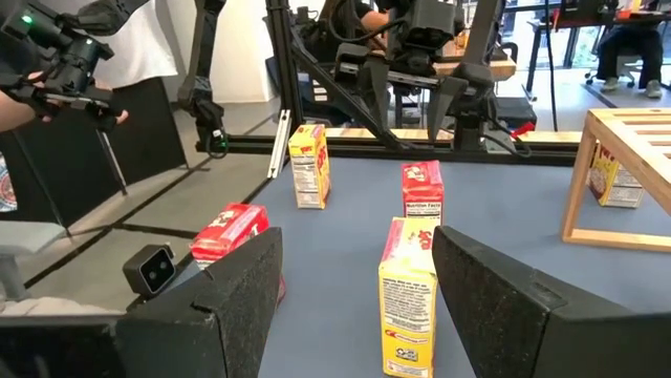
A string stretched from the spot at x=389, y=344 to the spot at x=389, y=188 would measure one foot.
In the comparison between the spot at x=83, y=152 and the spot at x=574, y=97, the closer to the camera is the spot at x=83, y=152.
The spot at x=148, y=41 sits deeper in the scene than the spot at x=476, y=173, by six feet.
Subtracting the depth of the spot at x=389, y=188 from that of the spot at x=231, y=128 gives nine feet.
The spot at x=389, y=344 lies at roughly one foot from the camera.
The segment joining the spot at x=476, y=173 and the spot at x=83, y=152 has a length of nine feet.
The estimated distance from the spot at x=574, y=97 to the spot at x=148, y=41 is thirteen feet.
